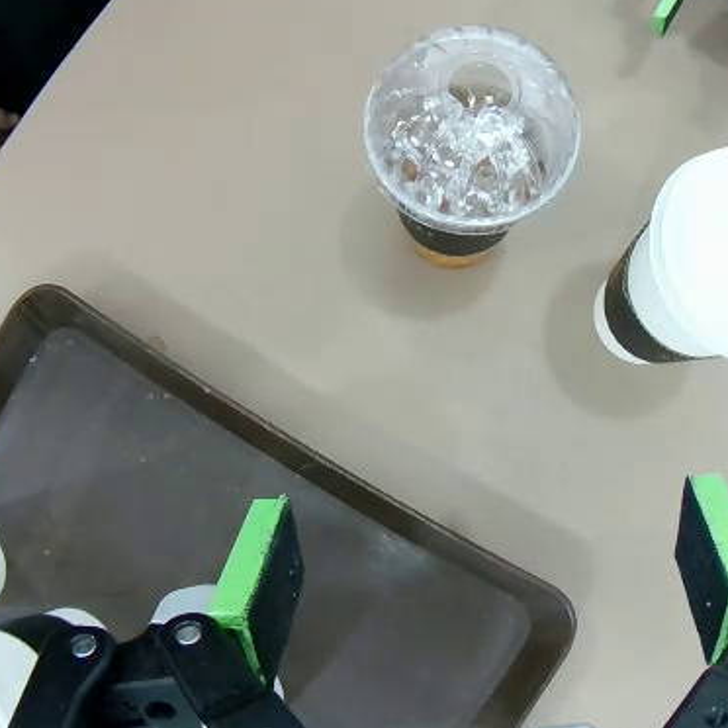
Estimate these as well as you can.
the dome cup width (real): 8.9 centimetres
the dome cup distance from viewpoint: 26.7 centimetres
